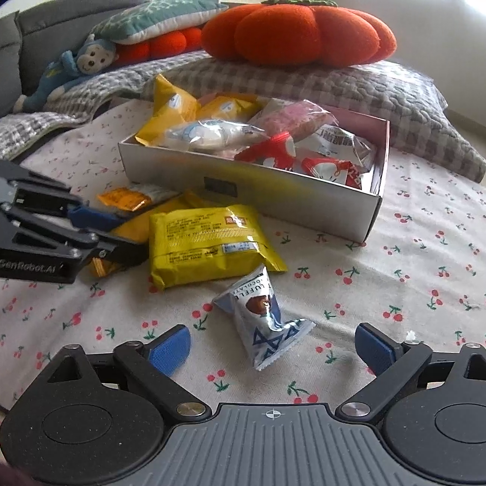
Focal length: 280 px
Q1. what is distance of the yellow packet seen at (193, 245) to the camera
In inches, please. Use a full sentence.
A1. The camera is separated from the yellow packet seen at (193, 245) by 6.9 inches.

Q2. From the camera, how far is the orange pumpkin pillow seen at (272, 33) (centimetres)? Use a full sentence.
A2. Seen from the camera, the orange pumpkin pillow seen at (272, 33) lies at a depth of 32.0 centimetres.

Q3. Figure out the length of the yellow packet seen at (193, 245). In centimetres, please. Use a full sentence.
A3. The real-world length of the yellow packet seen at (193, 245) comes to approximately 8.0 centimetres.

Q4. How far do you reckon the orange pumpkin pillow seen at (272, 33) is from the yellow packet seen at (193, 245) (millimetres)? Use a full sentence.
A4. The straight-line distance between the orange pumpkin pillow seen at (272, 33) and the yellow packet seen at (193, 245) is 364 millimetres.

